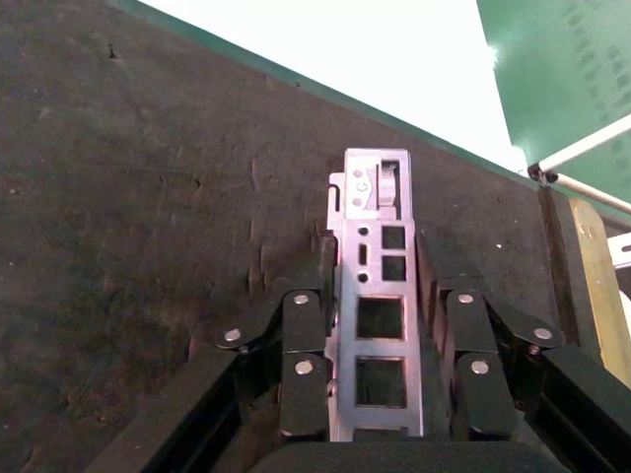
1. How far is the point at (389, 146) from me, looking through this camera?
Looking through the camera, the point at (389, 146) is about 221 mm away.
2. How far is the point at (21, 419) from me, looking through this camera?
Looking through the camera, the point at (21, 419) is about 121 mm away.
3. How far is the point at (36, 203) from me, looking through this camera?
Looking through the camera, the point at (36, 203) is about 137 mm away.
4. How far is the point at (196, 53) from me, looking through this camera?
Looking through the camera, the point at (196, 53) is about 179 mm away.
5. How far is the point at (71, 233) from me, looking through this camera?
Looking through the camera, the point at (71, 233) is about 139 mm away.
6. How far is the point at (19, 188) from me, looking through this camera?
Looking through the camera, the point at (19, 188) is about 136 mm away.
